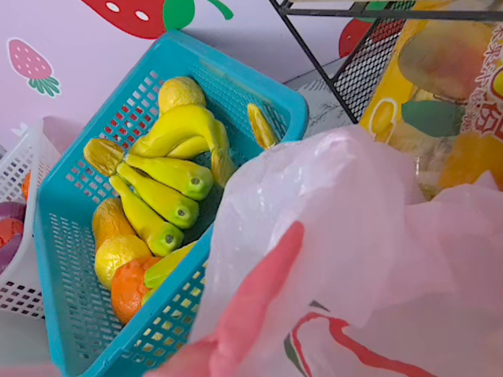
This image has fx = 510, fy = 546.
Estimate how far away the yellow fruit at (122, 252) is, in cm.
47.4
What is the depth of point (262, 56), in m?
0.59
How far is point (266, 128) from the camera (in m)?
0.37
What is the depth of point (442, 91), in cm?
28.9
